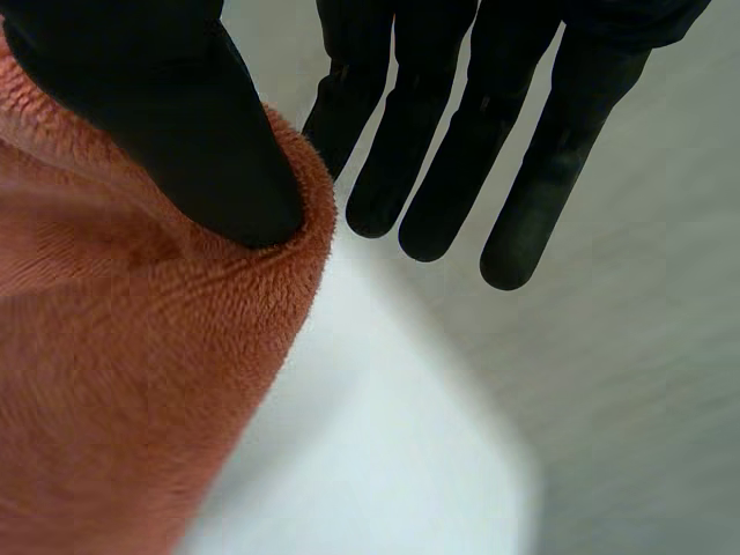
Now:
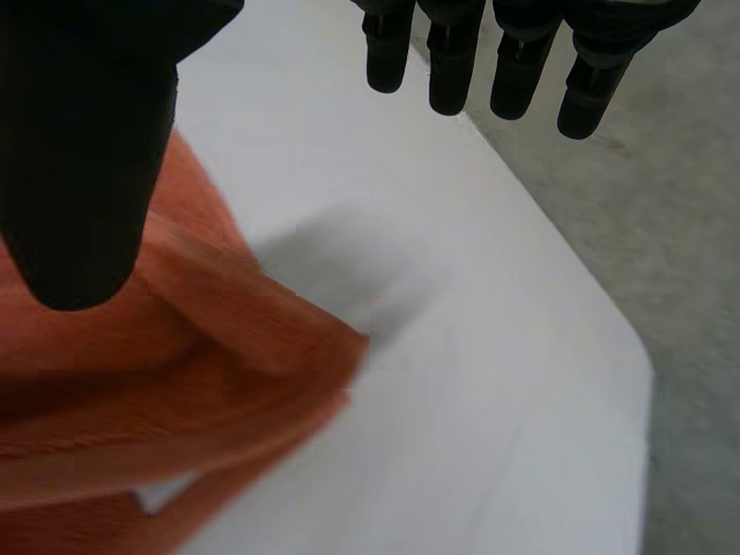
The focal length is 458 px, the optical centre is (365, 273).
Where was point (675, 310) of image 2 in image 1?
[536, 448]
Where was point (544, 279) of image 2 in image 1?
[417, 434]
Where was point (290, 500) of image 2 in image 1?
out of view
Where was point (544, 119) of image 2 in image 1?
[418, 279]
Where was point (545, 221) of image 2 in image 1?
[422, 368]
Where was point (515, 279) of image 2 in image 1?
[387, 443]
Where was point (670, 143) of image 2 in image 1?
[517, 308]
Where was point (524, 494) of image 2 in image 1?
out of view
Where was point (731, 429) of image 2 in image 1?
out of view
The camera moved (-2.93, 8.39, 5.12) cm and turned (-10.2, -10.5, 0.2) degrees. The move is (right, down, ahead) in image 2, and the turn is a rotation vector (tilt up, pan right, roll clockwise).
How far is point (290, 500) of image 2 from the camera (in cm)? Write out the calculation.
In image 1: out of view, so can't triangulate
Depth: about 18.9 cm
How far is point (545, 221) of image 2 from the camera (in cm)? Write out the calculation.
In image 1: (422, 368)
Lens distortion: small
With the camera's turn undone = (422, 368) rotated by (10.2, 10.5, -0.2) degrees = (508, 287)
Parallax in y = 287 - 221 = 66 px
Pixels from centre = 287 - 273 = 14 px
Depth = (focal length * move down - pixels from centre * move ahead) / parallax = (458 * 8.39 - 14 * 5.12) / 66 = (3842.62 - 71.68) / 66 = 3770.94 / 66 = 57.1 cm
